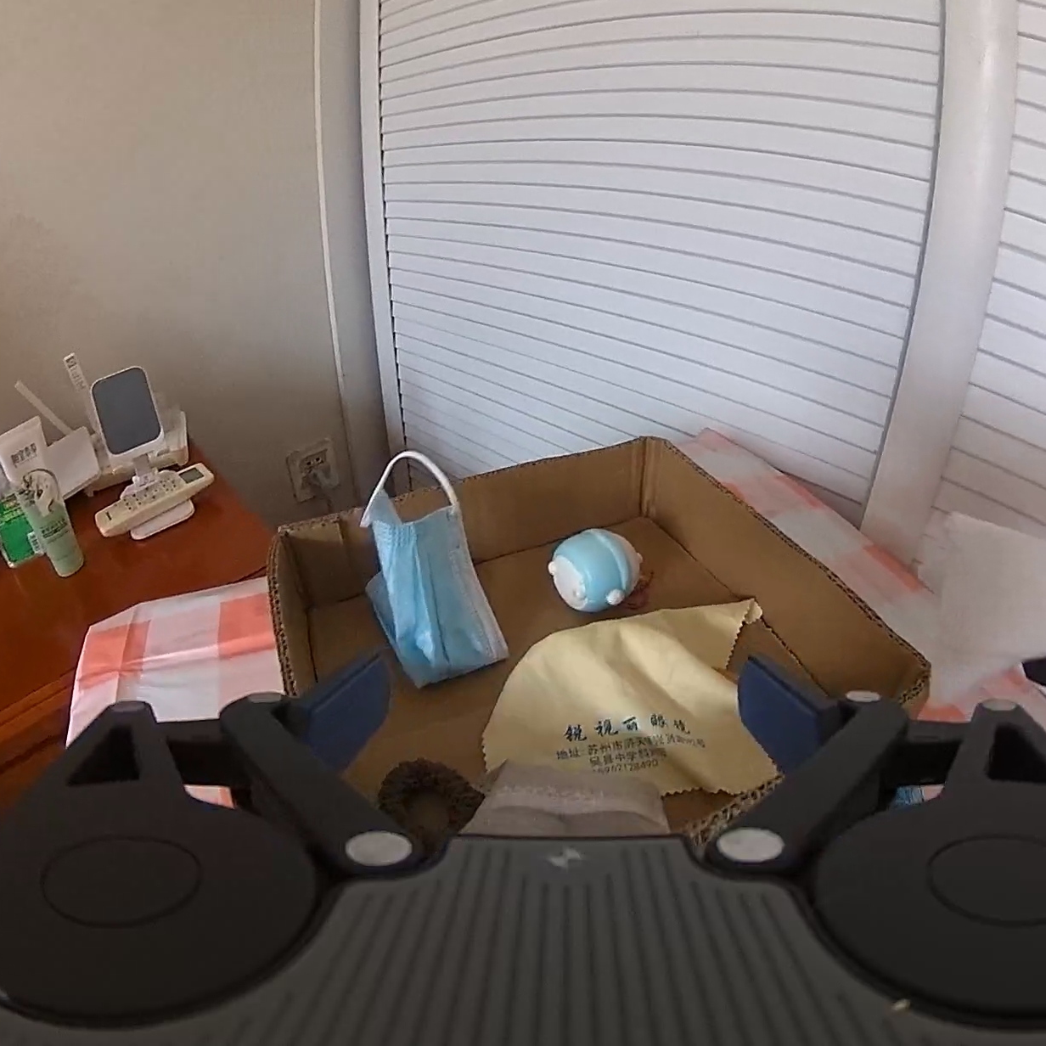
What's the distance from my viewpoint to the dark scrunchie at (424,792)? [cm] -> approx. 25 cm
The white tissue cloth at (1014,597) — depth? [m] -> approx. 0.14 m
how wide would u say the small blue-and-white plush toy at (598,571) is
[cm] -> approx. 5 cm
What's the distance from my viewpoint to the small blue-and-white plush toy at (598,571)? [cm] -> approx. 34 cm
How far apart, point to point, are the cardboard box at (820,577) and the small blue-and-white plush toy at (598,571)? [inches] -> approx. 5 in
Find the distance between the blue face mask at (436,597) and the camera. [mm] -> approx. 297 mm
